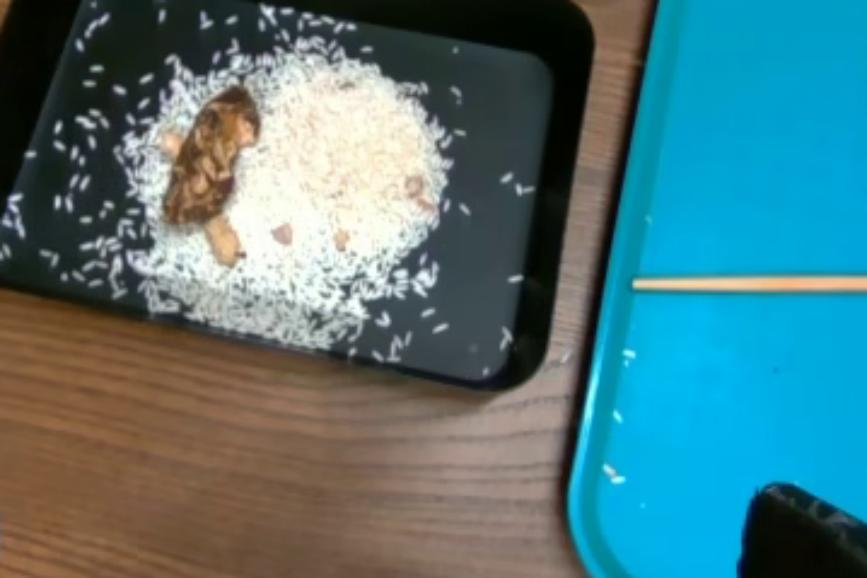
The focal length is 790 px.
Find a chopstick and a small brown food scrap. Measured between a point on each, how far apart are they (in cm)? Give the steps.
Chopstick: pixel (650, 284), depth ≈ 35.5 cm
Small brown food scrap: pixel (228, 126), depth ≈ 36.7 cm
Offset in the image plane ≈ 20.7 cm
Depth offset = 36.7 - 35.5 = 1.2 cm
Straight-line distance = √(offset in the image plane² + depth offset²) = √(20.7² + 1.2²) = 20.7 cm
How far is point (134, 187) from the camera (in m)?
0.375
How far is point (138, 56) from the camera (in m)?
0.395
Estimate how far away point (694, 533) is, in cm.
32.7
